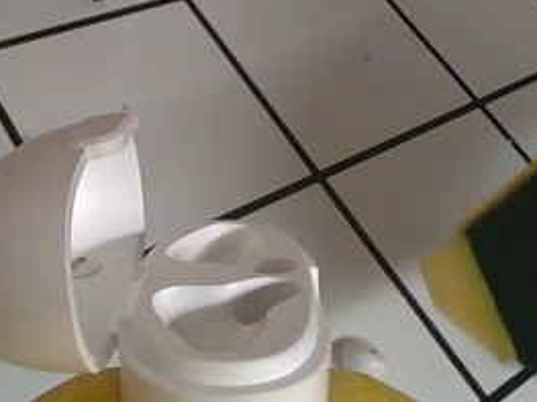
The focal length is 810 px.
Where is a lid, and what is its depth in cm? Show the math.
Position in the image: (47, 229)
Edges: (37, 136), (57, 370)
Size in pixels = √((57 - 37)² + (370 - 136)²) = 235 px
True size ≈ 2.7 cm
Depth = focal length × true size / size in pixels = 810 × 2.7 / 235 = 9.3 cm
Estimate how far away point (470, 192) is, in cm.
33.2
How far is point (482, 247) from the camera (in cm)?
18.9
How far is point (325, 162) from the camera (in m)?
0.319
